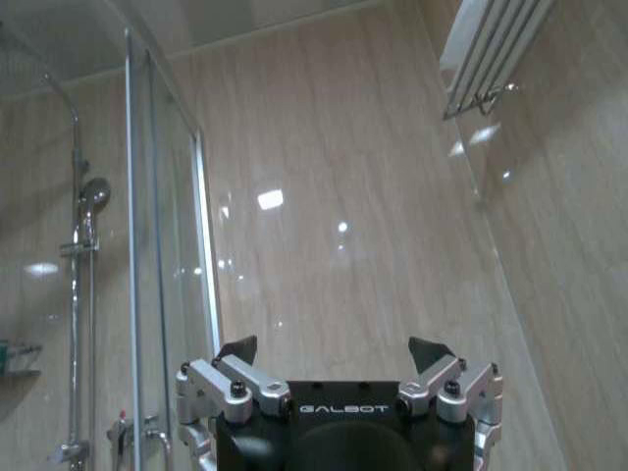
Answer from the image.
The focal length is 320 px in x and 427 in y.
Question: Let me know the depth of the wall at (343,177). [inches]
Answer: 46.8 in

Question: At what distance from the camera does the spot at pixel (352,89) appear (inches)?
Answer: 50.3 in

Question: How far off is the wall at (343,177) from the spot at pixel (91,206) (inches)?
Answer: 36.7 in

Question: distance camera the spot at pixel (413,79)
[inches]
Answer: 50.4 in

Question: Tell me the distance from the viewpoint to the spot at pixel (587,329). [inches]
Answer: 30.5 in

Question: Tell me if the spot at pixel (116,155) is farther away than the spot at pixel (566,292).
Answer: yep

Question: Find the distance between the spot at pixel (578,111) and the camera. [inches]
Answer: 27.7 in

